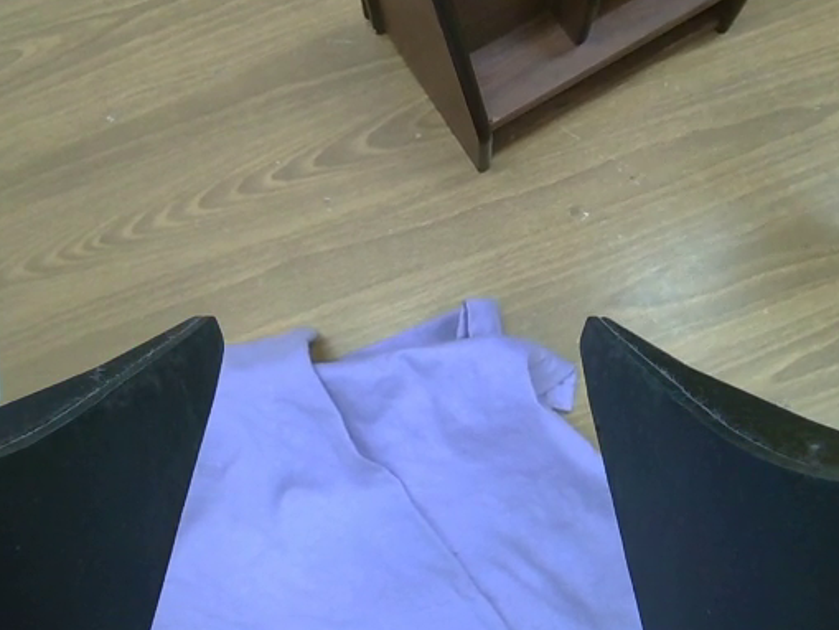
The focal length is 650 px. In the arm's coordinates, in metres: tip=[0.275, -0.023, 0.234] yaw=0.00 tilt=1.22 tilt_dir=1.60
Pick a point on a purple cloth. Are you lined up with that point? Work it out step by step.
Purple cloth: at (422, 488)
Spot straight below the gripper: (449, 412)
Gap right in the picture ≈ -0.015 m
Gap up in the picture ≈ -0.037 m
Picture right, in the arm's axes = (cos(yaw), sin(yaw)) = (cos(0.00), sin(0.00)) = (1.000, 0.000)
Picture up, in the arm's axes = (-sin(yaw), cos(yaw)) = (0.000, 1.000)
Move = gap right × picture right + gap up × picture up = -0.015 × (1.000, 0.000) + (-0.037) × (0.000, 1.000) = (-0.015, -0.037) m
Goal = tip + move = (0.275, -0.023) + (-0.015, -0.037) = (0.260, -0.060) m
Distance to move = √((-0.015)² + (-0.037)²) = 0.040 m
Lined up (within 0.02 m)? 0.040 ≥ 0.02, so no
